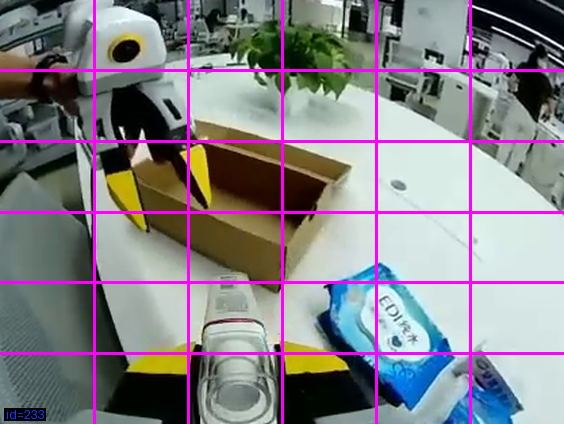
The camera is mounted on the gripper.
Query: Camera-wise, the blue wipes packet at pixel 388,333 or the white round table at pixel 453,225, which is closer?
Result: The blue wipes packet
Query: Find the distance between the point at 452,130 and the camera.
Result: 2.637 m
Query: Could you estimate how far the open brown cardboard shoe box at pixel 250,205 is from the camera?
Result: 0.503 m
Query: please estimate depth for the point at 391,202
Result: 0.552 m
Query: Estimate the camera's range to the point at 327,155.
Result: 0.675 m
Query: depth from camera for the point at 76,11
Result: 0.136 m
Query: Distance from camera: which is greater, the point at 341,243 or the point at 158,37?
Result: The point at 341,243
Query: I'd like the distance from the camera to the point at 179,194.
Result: 0.511 m
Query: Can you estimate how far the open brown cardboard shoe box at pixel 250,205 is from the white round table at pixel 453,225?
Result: 0.416 m
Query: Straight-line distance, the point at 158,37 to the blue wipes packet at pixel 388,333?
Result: 0.368 m
